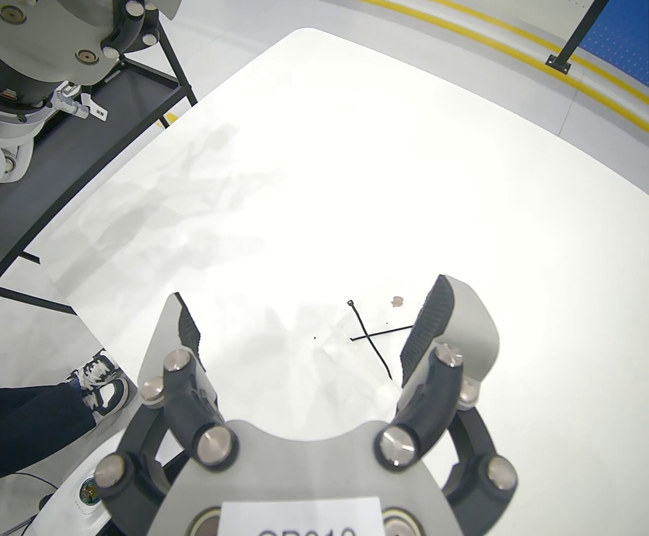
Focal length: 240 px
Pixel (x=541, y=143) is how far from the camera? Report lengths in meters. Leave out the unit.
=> 0.357
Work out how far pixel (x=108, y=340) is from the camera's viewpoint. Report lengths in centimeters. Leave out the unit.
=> 25.4
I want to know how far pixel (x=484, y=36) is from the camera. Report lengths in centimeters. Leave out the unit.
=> 136.1
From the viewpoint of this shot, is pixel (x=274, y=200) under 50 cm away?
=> yep
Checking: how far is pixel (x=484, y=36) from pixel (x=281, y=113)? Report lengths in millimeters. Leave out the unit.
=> 1775
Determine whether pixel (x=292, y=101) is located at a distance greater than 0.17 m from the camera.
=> yep
